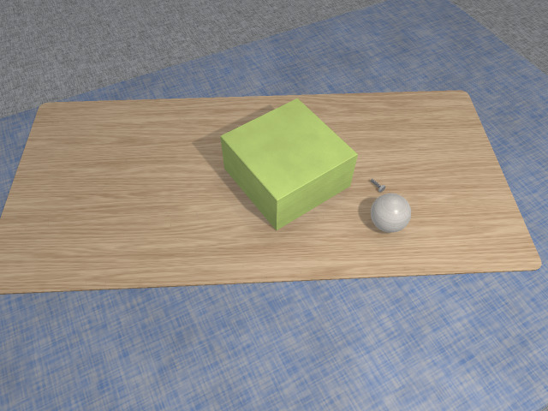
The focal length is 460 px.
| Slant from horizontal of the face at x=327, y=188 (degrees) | 90 |
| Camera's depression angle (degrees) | 55 |
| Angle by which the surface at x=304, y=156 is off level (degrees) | 0 |
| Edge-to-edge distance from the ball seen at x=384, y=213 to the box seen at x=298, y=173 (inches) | 1.6 |
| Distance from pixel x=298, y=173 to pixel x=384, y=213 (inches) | 3.9 |
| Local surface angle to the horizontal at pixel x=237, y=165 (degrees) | 90 |
